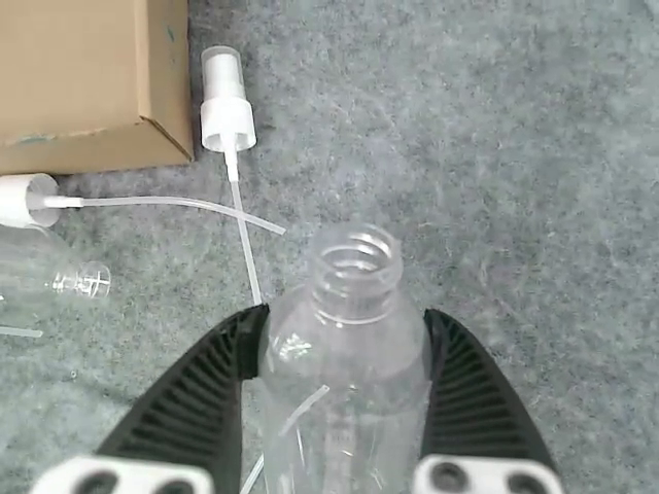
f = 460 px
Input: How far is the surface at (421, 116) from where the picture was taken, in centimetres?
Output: It's 22.5 cm away.
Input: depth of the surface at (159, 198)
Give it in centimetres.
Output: The camera is 22.4 cm from the surface at (159, 198).
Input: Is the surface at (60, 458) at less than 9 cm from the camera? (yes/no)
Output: no
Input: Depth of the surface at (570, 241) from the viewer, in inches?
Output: About 8.6 in from the camera.
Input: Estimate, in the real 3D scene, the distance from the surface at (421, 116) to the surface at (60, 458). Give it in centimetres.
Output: I'd say 22.6 cm.
